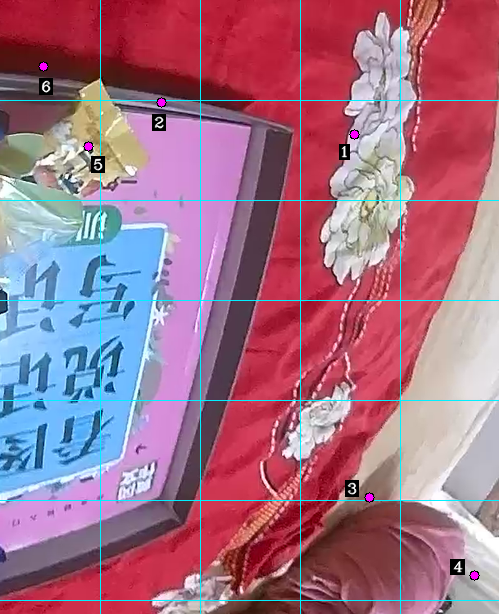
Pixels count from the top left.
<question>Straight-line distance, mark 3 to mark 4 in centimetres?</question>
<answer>243.3</answer>
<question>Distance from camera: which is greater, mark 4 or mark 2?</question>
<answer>mark 4</answer>
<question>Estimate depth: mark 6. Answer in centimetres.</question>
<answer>17.4</answer>
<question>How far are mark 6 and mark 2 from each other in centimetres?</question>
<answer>5.2</answer>
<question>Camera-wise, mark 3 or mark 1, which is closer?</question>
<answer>mark 1</answer>
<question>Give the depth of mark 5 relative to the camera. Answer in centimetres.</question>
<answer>17.0</answer>
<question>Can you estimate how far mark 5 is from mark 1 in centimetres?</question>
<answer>23.8</answer>
